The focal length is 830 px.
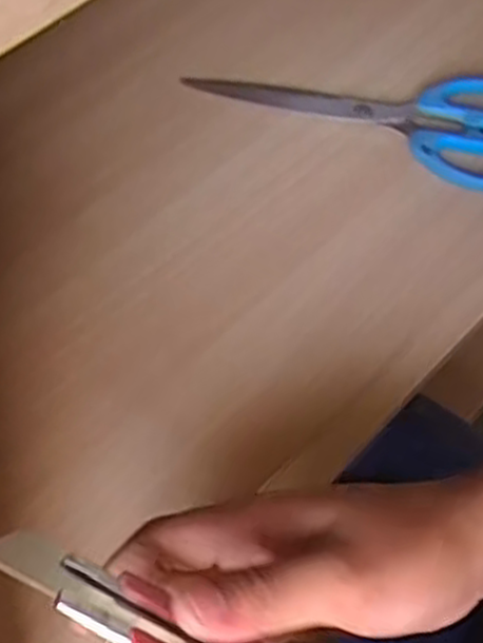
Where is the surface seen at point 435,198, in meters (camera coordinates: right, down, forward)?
(0.109, -0.069, 0.460)

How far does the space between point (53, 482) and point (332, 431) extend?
0.438 feet

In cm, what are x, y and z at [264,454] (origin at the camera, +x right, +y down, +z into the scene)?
(1.1, 6.5, 39.8)

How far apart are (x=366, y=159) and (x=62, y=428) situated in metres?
0.223

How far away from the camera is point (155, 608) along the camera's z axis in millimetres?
267

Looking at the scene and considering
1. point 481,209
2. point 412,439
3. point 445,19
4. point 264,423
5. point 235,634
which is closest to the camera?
point 235,634

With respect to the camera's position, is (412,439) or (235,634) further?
(412,439)

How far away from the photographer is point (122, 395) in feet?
1.336

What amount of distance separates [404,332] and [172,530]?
0.596 ft

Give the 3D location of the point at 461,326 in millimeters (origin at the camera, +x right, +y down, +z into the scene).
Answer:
(115, 2, 424)

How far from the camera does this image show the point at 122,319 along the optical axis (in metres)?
0.425

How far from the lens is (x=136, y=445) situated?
39.5 cm

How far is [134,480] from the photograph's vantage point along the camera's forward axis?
38.7 centimetres

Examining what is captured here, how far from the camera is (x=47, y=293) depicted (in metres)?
0.436

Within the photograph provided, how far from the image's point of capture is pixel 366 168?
0.466 meters

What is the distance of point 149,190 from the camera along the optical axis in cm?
46.0

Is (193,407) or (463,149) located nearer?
(193,407)

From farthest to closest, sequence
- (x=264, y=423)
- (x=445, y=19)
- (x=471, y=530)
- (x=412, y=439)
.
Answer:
(x=412, y=439) → (x=445, y=19) → (x=264, y=423) → (x=471, y=530)

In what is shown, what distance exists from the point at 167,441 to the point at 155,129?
0.188 metres

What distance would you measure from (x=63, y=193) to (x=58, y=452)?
14.7 cm

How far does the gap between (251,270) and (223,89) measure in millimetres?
125

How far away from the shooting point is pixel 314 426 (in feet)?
1.318

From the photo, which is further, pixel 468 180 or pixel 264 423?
pixel 468 180
